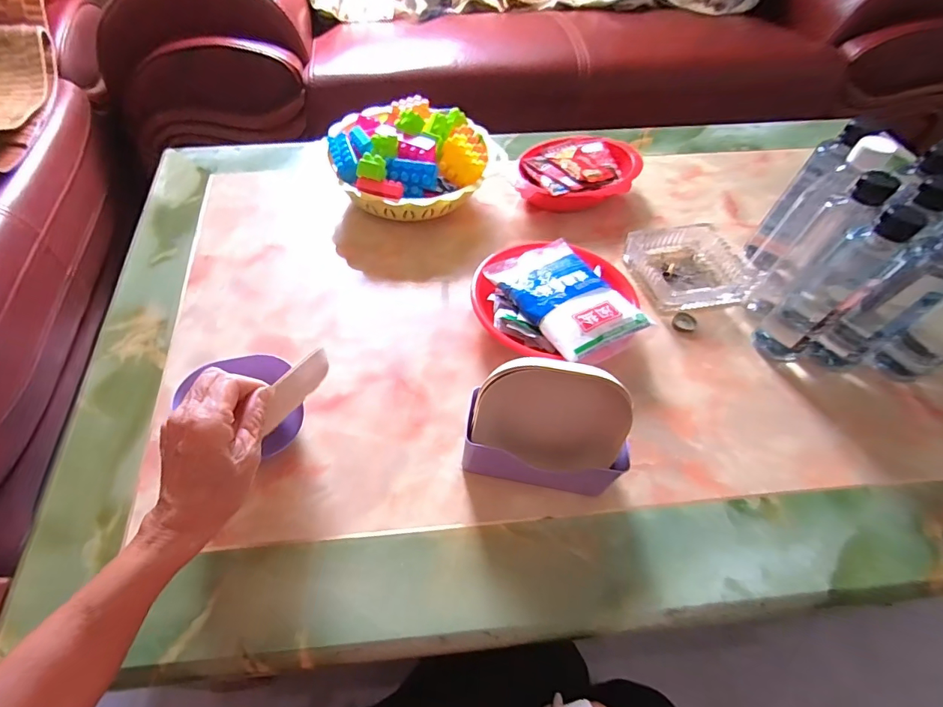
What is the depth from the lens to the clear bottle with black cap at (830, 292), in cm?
48.4
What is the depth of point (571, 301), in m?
0.52
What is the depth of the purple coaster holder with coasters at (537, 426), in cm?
42.5
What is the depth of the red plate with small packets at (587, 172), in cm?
69.5
